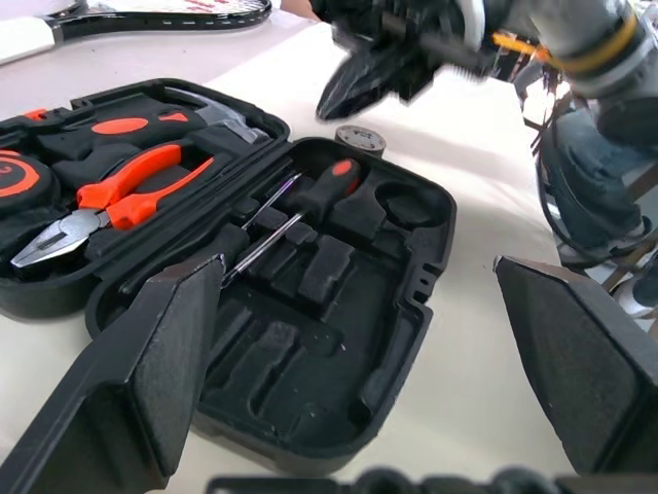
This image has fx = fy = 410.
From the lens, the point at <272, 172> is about 0.294 meters away.
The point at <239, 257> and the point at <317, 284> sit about 0.047 meters from each other.
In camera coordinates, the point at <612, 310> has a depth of 0.069 meters.
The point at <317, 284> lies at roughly 0.225 meters from the camera.
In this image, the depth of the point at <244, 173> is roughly 0.280 meters.
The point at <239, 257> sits 0.230 meters from the camera.
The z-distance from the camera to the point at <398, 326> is 0.210 meters.
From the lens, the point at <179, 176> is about 0.271 meters away.
